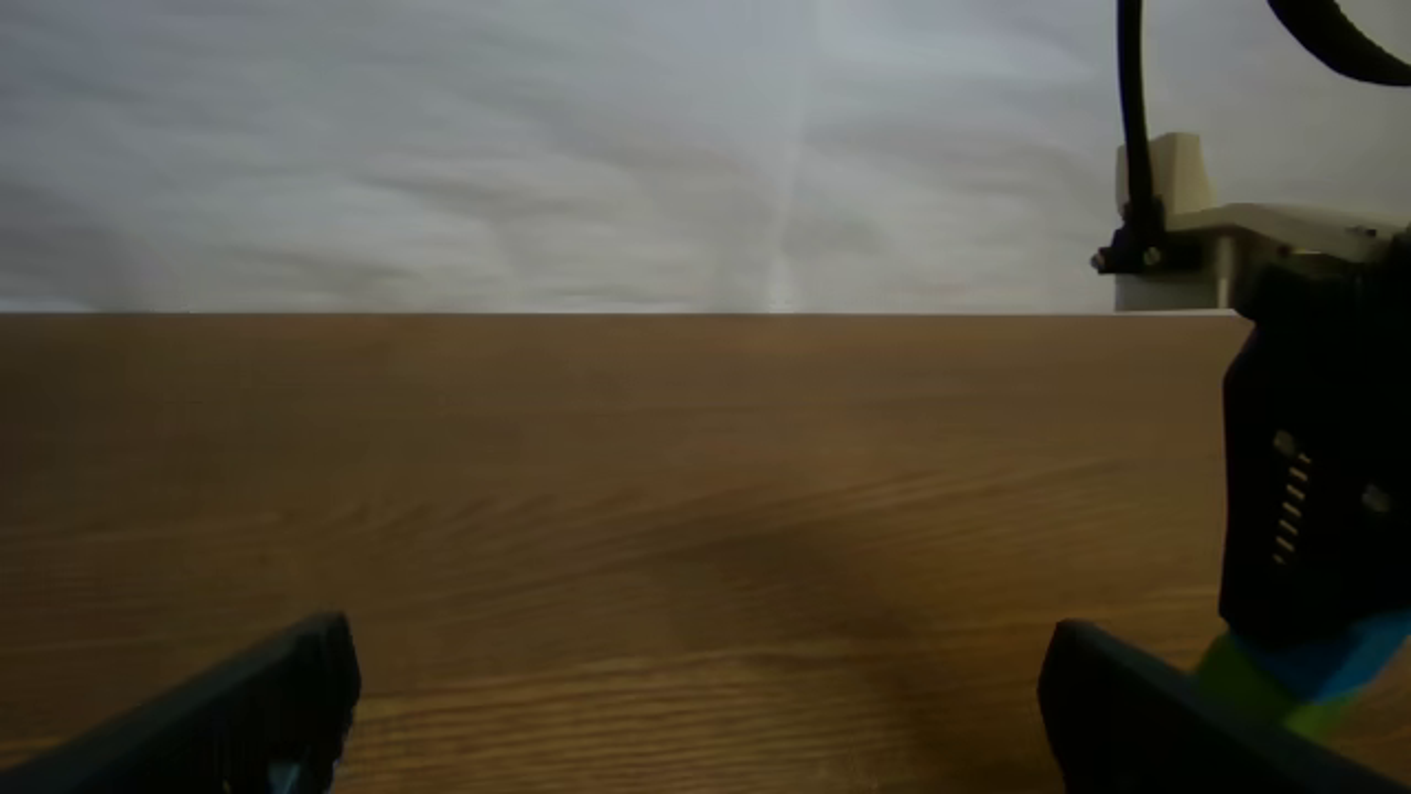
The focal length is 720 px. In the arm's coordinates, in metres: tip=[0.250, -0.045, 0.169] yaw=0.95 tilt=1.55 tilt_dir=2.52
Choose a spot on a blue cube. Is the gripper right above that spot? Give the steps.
Blue cube: at (1323, 658)
Going straight down, the gripper lands: below the image
Offset right in the image ≈ 0.185 m
Offset up in the image ≈ 0.090 m
Image right, in the arm's axes = (cos(yaw), sin(yaw)) = (cos(0.95), sin(0.95)) = (0.582, 0.813)
Image up, in the arm's axes = (-sin(yaw), cos(yaw)) = (-0.813, 0.582)
Move = offset right · image right + offset up · image up = 0.185 · (0.582, 0.813) + 0.090 · (-0.813, 0.582) = (0.034, 0.203) m
New position = tip + move = (0.250, -0.045) + (0.034, 0.203) = (0.284, 0.158) m
Distance to move = √(0.034² + 0.203²) = 0.206 m
Lined up (within 0.02 m)? 0.206 ≥ 0.02, so no
